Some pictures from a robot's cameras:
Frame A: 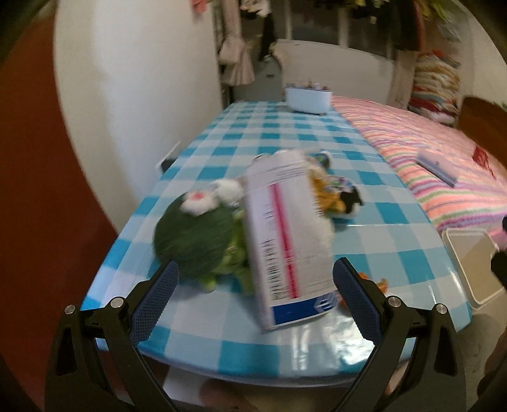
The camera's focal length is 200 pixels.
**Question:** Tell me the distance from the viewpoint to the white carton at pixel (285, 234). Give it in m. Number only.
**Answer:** 0.166

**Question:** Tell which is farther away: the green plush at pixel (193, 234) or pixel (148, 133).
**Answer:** pixel (148, 133)

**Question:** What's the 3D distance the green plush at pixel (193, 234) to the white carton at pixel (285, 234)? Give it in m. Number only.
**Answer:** 0.078

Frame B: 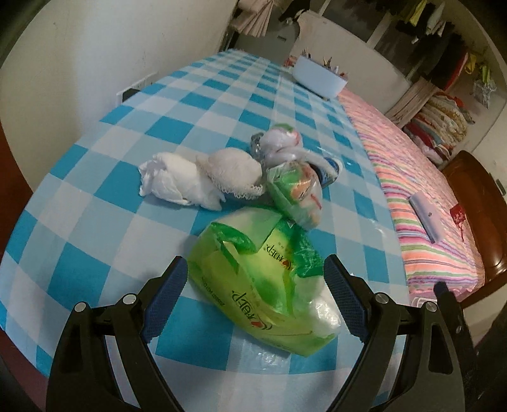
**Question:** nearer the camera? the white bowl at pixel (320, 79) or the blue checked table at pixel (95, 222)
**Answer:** blue checked table

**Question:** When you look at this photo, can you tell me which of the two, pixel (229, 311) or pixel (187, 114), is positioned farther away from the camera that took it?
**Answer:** pixel (187, 114)

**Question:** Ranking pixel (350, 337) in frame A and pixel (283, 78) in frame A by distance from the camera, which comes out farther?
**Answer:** pixel (283, 78) in frame A

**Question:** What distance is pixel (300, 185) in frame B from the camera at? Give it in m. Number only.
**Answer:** 0.182

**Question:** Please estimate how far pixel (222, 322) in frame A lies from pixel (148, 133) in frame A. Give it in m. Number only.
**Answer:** 0.683

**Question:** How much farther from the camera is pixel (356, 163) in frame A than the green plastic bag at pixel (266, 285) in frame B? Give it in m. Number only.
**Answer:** 0.286

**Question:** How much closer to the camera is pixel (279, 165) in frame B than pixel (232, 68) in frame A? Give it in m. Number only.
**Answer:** 1.246

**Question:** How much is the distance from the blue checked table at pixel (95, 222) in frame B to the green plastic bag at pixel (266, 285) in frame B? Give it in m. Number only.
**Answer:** 0.165

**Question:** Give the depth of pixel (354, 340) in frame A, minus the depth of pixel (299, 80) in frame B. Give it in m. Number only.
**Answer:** -0.457

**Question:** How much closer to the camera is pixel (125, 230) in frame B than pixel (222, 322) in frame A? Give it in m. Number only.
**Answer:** 0.026

